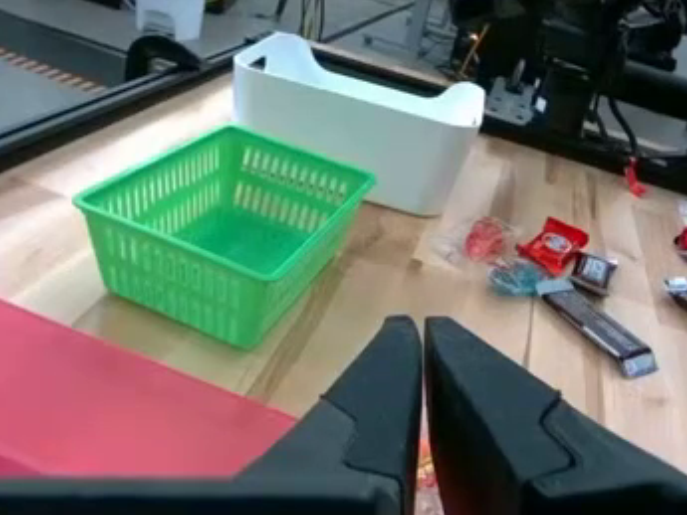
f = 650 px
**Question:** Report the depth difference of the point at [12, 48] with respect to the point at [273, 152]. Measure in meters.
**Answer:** by 2.510 metres

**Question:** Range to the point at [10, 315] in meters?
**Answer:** Approximately 0.224 metres.

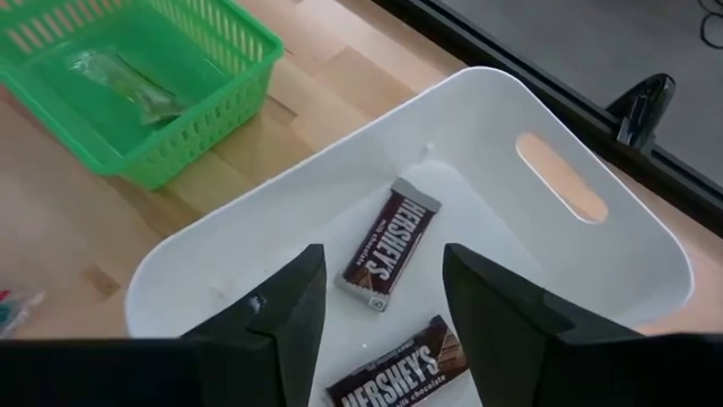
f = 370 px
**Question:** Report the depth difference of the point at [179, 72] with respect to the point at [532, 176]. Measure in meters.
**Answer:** by 0.045 metres

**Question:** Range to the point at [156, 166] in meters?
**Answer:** Approximately 0.188 metres.

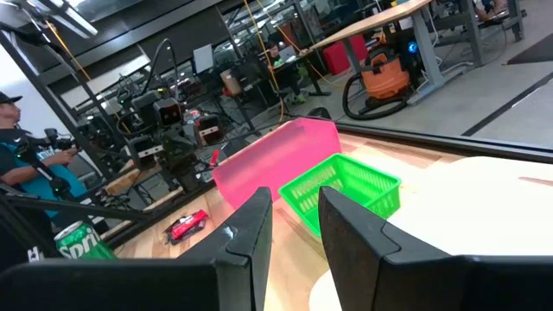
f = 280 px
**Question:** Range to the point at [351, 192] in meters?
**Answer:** Approximately 0.424 metres.

